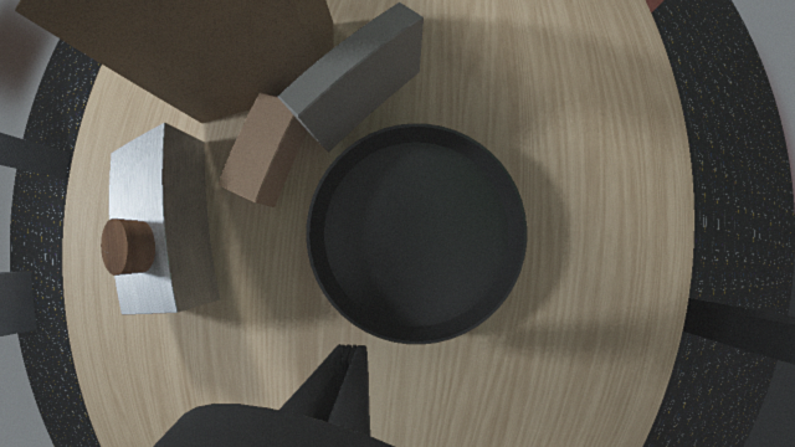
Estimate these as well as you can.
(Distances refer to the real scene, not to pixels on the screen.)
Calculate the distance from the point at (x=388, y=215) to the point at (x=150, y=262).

Approx. 150 millimetres

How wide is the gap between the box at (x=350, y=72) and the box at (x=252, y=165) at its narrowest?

Approx. 4 millimetres

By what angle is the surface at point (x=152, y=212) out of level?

Approx. 0°

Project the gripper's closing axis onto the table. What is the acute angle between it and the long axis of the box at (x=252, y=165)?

Approx. 67°

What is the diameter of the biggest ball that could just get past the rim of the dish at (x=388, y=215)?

Approx. 119 millimetres

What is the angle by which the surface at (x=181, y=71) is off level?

Approx. 90°

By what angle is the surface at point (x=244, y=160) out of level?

Approx. 0°

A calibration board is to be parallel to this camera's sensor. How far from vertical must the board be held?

Approx. 87°

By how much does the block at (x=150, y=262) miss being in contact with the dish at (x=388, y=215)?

Approx. 82 millimetres

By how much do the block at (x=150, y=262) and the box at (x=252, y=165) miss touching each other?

Approx. 30 millimetres

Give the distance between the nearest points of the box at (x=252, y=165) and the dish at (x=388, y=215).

Approx. 29 millimetres

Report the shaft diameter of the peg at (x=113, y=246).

Approx. 33 millimetres

